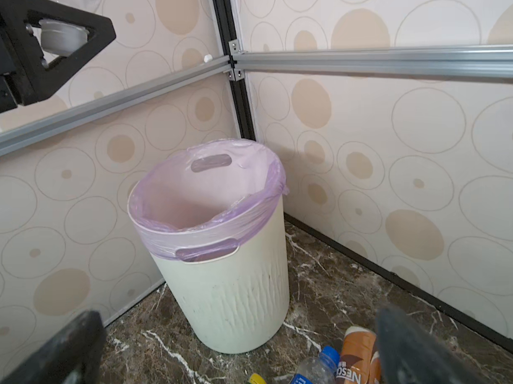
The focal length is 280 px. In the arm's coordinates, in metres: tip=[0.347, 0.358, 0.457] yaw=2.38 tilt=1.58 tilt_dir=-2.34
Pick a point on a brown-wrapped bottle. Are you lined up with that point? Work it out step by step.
Brown-wrapped bottle: pixel (356, 366)
Spot straight below the gripper: below the image
Offset right in the image ~ 0.108 m
Offset up in the image ~ 0.181 m
Image right, in the arm's axes = (cos(yaw), sin(yaw)) = (cos(2.38), sin(2.38)) = (-0.724, 0.690)
Image up, in the arm's axes = (-sin(yaw), cos(yaw)) = (-0.690, -0.724)
Move = offset right * image right + offset up * image up = 0.108 * (-0.724, 0.690) + 0.181 * (-0.690, -0.724) = (-0.203, -0.057) m
Goal = tip + move = (0.347, 0.358) + (-0.203, -0.057) = (0.144, 0.301) m
Length of the move = sqrt((-0.203)**2 + (-0.057)**2) = 0.211 m
Lined up (within 0.02 m)? 0.211 >= 0.02, so no
